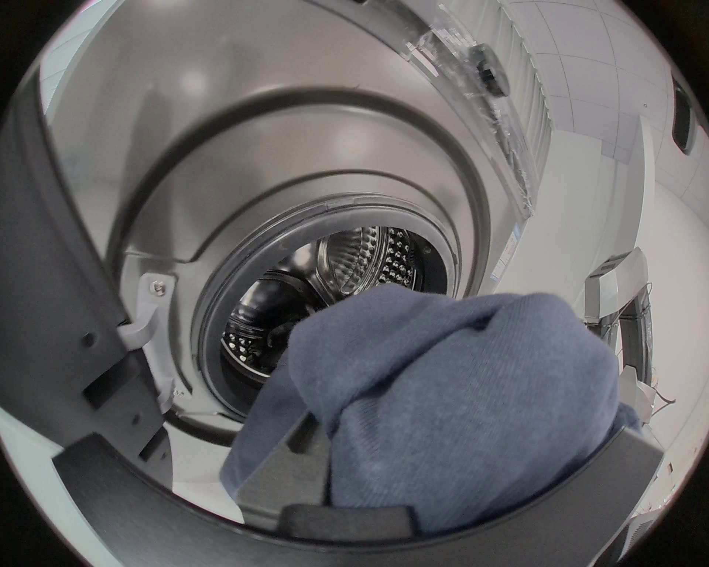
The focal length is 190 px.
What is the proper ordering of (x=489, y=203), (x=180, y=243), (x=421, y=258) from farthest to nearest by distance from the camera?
(x=421, y=258), (x=489, y=203), (x=180, y=243)

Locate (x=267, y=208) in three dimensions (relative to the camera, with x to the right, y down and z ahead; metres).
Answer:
(-0.050, -0.044, 0.102)

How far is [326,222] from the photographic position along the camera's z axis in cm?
11.8

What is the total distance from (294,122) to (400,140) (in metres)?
0.075

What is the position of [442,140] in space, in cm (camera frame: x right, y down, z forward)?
(7.3, -11.7, 12.5)

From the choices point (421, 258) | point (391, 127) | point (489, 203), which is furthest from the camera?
point (421, 258)

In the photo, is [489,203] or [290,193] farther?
[489,203]

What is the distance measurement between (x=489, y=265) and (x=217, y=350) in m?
0.363

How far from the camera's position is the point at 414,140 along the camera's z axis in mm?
119

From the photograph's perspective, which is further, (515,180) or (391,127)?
(515,180)

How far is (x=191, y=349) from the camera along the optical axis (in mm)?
112

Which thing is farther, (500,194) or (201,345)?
(500,194)

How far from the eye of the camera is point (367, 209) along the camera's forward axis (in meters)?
0.126

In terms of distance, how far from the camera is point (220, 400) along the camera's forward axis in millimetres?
147

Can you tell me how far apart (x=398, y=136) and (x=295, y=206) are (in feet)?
0.287

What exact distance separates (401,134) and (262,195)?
4.08 inches

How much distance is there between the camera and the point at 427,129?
116 millimetres

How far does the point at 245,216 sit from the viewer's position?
0.322 feet

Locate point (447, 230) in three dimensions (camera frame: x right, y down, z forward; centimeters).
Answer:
(10.0, -5.5, 18.7)

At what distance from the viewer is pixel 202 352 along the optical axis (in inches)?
4.62

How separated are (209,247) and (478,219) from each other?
0.862ft

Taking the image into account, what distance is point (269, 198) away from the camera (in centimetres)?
10.0

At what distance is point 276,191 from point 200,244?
0.176ft
